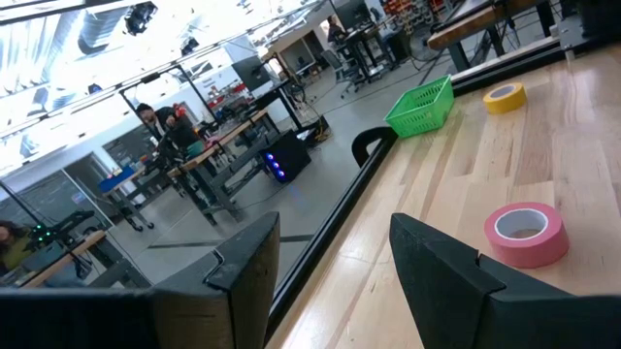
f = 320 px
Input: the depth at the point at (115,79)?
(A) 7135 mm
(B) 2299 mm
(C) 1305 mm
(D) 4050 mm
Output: D
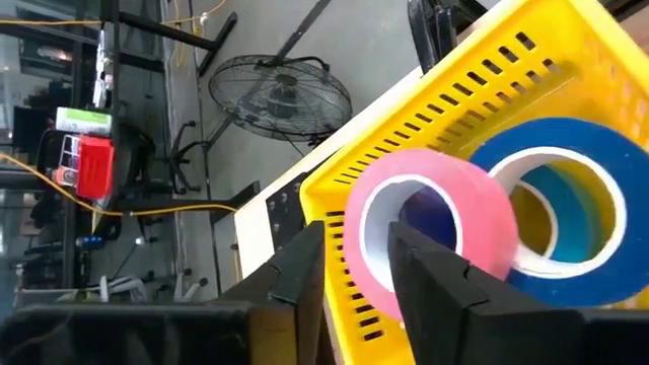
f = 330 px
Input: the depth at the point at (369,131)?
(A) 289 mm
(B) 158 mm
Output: B
